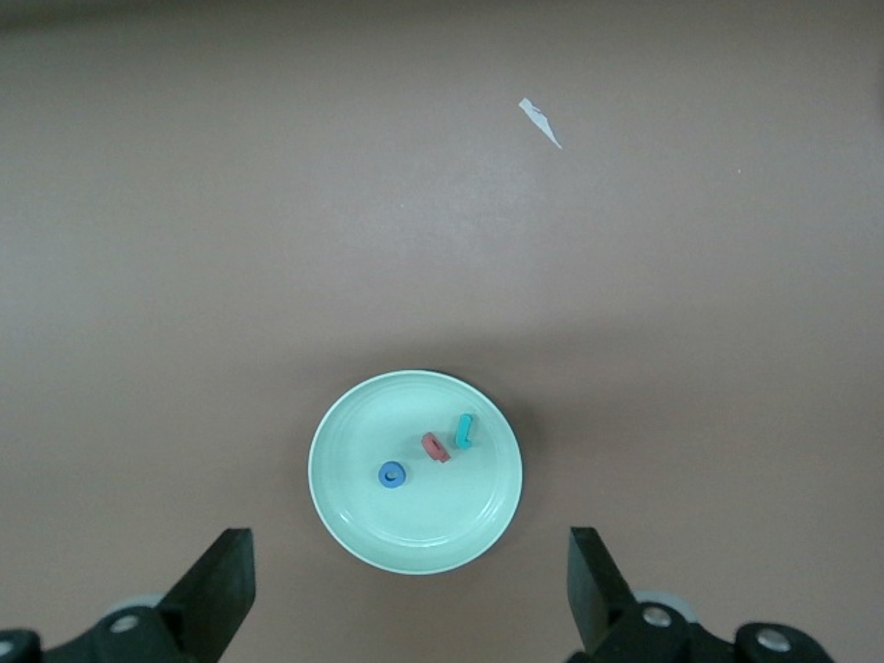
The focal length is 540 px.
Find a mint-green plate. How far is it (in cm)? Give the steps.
Location: (434, 524)
Edges: (308, 472), (521, 472)
Size in the image = 521 − 308 = 213 px
Actual size ≈ 19.7 cm
Depth = focal length × actual size / size in the image = 540 × 19.7 / 213 = 49.9 cm
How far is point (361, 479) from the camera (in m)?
0.52
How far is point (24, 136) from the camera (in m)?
0.49
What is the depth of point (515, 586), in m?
0.53
